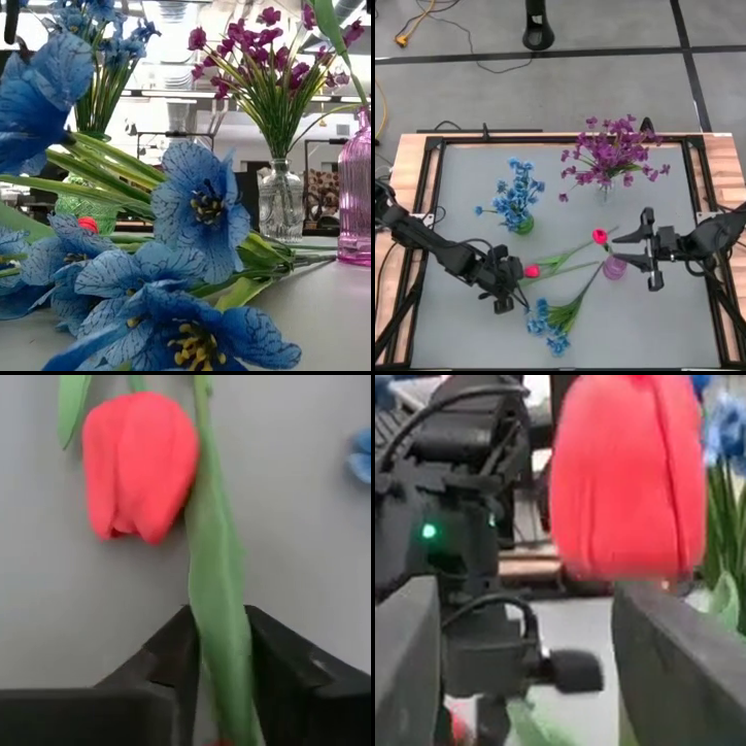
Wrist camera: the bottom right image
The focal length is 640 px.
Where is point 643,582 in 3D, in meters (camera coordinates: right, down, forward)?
(0.013, 0.003, 0.105)

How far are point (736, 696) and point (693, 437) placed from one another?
0.069 metres

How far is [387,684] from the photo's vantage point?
0.066 m

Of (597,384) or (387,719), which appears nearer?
(387,719)

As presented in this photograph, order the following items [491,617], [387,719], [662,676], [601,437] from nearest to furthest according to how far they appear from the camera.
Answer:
1. [387,719]
2. [662,676]
3. [601,437]
4. [491,617]

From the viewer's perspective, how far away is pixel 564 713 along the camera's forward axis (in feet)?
1.811

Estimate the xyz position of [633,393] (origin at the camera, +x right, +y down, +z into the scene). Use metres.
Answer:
(0.014, -0.032, 0.122)

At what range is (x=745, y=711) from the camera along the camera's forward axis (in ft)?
0.224

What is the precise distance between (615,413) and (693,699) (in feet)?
0.200

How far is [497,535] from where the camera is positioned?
43.1 cm

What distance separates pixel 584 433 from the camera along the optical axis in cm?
12.3

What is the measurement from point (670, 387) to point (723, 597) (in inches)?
11.06

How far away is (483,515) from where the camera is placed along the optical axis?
1.293 feet

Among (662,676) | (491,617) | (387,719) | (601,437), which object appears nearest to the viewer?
(387,719)

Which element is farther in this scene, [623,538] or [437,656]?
[623,538]

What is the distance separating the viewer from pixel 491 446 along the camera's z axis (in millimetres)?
399

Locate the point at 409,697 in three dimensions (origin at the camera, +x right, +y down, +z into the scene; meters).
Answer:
(-0.018, 0.016, 0.075)

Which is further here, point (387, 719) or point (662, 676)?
point (662, 676)

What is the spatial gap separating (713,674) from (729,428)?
0.275 m

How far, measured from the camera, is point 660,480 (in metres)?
0.122

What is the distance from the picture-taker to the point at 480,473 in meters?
0.390

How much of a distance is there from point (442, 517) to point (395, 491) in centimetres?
3.2

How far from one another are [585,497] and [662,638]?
4.6 centimetres
